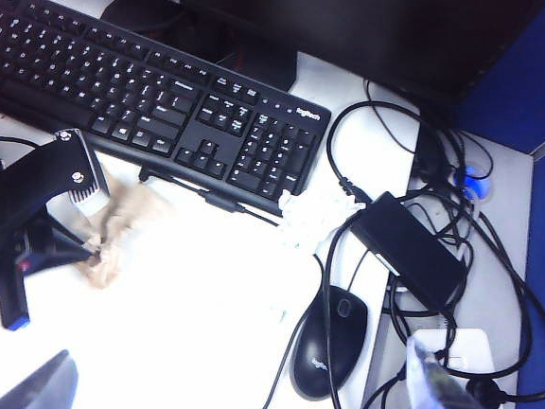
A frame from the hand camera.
The z-distance from the camera to the black mouse at (309, 378) is 15.8 inches.
To bring the tool in line with the black mouse at (309, 378), nudge it right.
For the arm to point straight at the black mouse at (309, 378), its up/down shift in the gripper's own frame is 11.0 inches down.
